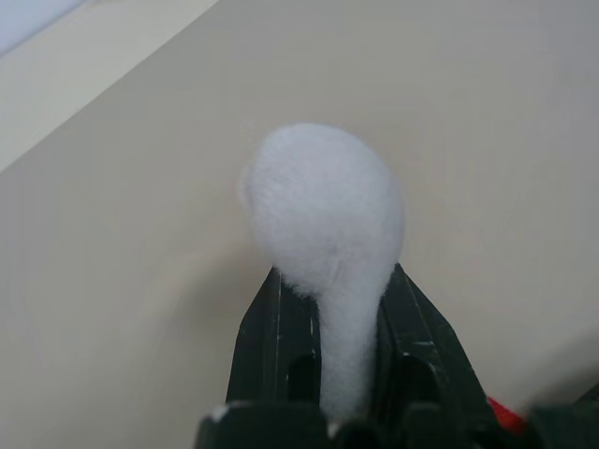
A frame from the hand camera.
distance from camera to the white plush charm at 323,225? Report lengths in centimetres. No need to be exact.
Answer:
6 centimetres.
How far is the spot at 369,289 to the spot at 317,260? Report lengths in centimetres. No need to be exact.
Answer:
1 centimetre.
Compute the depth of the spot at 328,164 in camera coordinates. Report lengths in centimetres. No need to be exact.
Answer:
7 centimetres.
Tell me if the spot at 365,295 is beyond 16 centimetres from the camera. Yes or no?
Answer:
No.
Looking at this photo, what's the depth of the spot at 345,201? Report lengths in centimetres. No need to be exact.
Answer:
6 centimetres.
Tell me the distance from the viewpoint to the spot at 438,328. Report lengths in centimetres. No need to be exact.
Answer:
6 centimetres.
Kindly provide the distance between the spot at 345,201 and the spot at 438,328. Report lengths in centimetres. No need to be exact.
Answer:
3 centimetres.
